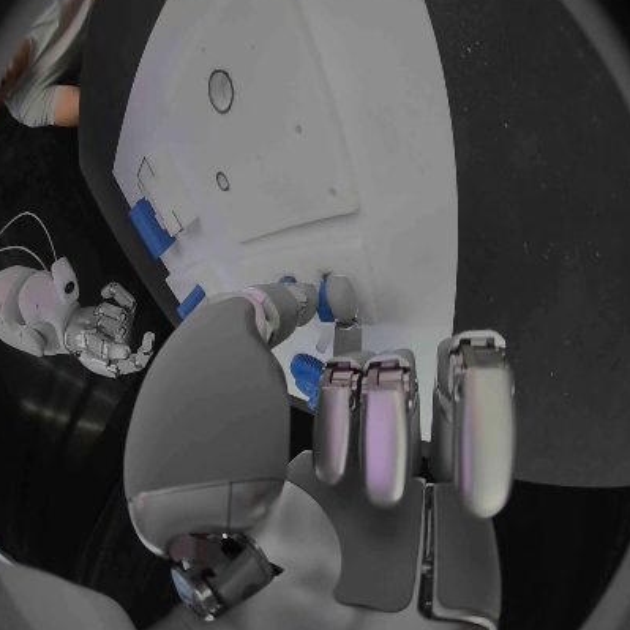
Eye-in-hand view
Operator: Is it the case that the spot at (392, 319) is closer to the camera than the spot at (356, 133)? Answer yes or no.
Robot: No
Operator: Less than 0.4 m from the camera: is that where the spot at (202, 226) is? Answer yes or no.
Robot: Yes
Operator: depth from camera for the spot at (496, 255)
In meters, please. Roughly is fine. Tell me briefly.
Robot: That's 0.09 m.
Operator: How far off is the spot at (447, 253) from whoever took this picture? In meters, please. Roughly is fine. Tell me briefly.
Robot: Looks like 0.10 m.
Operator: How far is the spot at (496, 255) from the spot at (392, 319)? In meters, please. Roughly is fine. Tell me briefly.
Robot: Looks like 0.08 m.
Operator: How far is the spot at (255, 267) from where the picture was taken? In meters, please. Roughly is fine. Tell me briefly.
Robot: It's 0.17 m away.
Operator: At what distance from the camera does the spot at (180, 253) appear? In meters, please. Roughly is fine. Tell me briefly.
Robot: 0.24 m, roughly.
